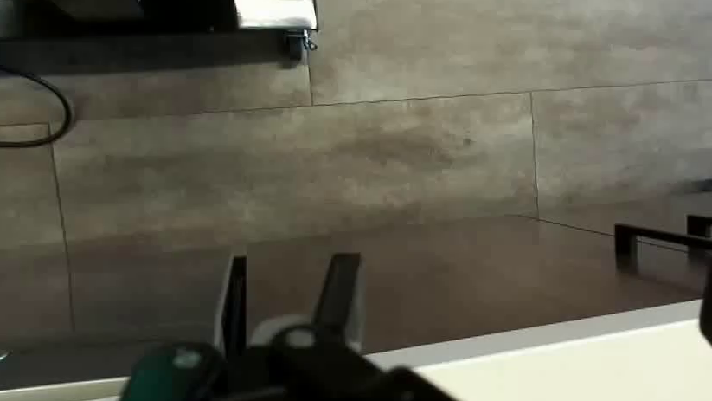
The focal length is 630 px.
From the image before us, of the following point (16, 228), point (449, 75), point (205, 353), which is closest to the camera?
point (205, 353)

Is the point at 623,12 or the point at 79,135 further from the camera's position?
the point at 623,12

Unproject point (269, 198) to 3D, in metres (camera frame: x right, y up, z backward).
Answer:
(-0.148, 0.003, -1.119)

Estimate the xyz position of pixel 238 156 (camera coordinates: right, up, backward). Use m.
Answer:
(-0.198, 0.075, -1.105)

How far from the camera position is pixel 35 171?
1051 mm

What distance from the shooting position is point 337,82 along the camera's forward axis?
3.708 feet

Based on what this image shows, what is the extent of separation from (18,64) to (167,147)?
24.8cm

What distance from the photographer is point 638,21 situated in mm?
1230

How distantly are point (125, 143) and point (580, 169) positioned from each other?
0.84 meters

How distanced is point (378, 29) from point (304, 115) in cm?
20.4

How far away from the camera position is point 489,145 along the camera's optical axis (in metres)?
1.19

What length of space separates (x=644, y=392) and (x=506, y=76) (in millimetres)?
852

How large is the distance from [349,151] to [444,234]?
0.25 metres

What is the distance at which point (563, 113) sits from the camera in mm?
1216

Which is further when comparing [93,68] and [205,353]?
[93,68]

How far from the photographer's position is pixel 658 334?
16.70 inches

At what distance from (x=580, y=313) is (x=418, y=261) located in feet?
1.00

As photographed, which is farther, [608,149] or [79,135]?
[608,149]

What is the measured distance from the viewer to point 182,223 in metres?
1.09

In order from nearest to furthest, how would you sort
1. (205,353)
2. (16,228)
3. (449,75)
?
(205,353) < (16,228) < (449,75)

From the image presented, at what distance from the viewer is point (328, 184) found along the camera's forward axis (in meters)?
1.14

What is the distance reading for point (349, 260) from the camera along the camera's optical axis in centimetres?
15.2

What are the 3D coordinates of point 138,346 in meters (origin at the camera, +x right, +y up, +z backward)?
(-0.149, -0.101, -0.452)
